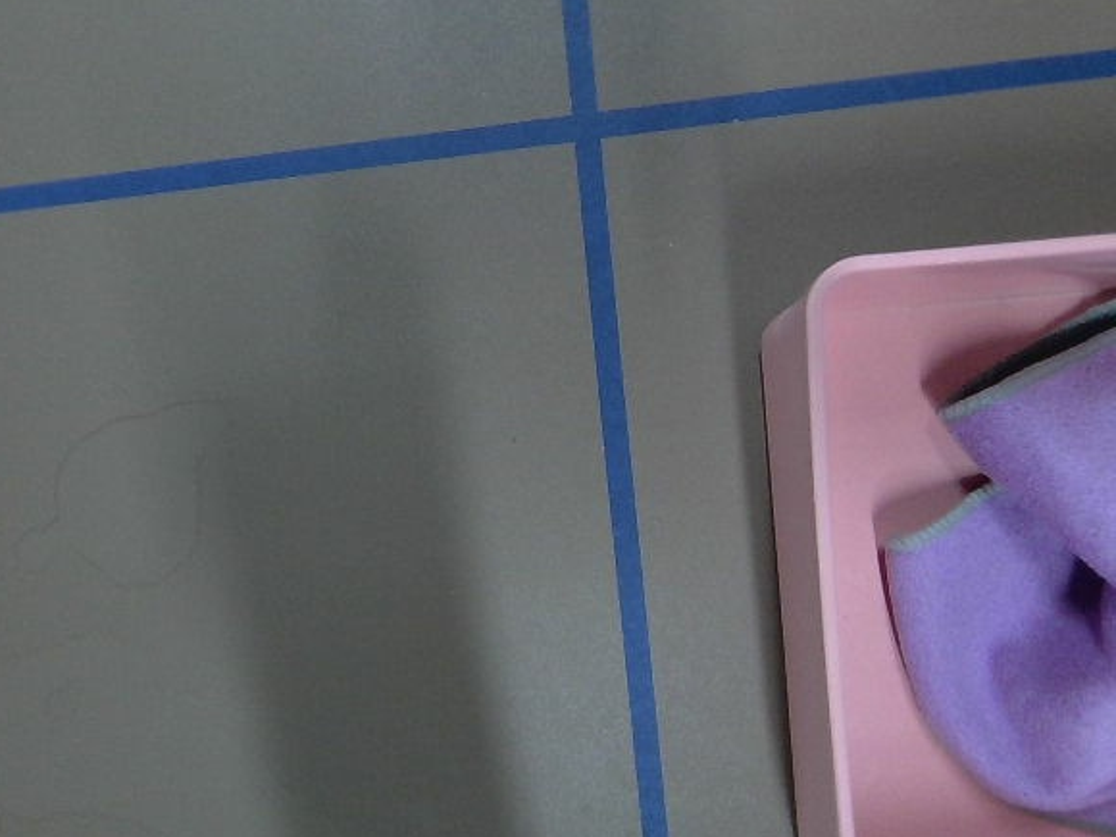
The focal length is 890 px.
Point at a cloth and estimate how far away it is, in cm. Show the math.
Pixel: (1018, 628)
Edges: (1000, 364), (1000, 797)
Apparent size = 797 - 364 = 433 px
Actual size ≈ 16.0 cm
Distance = focal length × actual size / apparent size = 890 × 16.0 / 433 = 32.9 cm
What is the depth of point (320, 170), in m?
0.352
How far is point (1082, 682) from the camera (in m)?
0.314
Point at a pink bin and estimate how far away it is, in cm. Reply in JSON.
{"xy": [864, 455], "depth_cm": 34.0}
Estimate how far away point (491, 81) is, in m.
0.345
